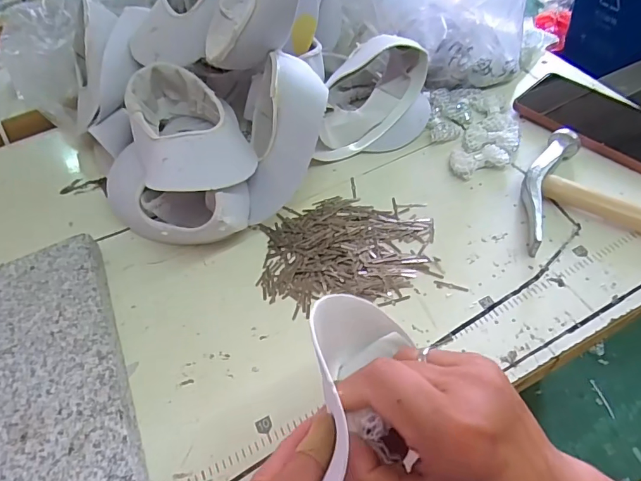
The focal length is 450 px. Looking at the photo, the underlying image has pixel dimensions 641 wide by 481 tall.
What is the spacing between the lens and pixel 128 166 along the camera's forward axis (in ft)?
1.48

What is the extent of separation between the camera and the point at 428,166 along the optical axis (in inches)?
18.17

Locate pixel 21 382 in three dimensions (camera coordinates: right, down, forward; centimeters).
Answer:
(-22.3, 10.6, 35.0)

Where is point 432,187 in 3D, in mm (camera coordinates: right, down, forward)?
(113, -54, 446)

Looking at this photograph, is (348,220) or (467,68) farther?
(467,68)

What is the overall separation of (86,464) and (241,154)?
260 mm

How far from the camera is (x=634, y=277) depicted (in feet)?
1.17

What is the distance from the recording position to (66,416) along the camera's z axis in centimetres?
33.0

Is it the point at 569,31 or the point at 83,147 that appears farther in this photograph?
the point at 569,31

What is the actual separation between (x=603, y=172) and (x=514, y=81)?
0.555ft

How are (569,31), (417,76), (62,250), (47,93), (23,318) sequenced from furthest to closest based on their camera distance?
1. (569,31)
2. (47,93)
3. (417,76)
4. (62,250)
5. (23,318)

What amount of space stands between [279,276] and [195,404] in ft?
0.41

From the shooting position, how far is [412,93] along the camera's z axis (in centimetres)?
48.8

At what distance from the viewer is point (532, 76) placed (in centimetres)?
52.9

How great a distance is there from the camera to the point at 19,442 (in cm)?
32.3

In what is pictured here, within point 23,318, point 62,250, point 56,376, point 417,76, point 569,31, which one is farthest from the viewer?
point 569,31

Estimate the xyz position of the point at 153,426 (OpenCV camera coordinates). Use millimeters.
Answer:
(-124, 138, 343)

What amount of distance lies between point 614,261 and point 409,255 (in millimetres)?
172

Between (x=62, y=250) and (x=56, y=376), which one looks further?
(x=62, y=250)

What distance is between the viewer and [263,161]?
1.358ft

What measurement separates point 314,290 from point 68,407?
0.658 ft

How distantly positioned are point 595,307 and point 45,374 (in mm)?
428

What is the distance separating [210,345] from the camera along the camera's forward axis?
14.84 inches
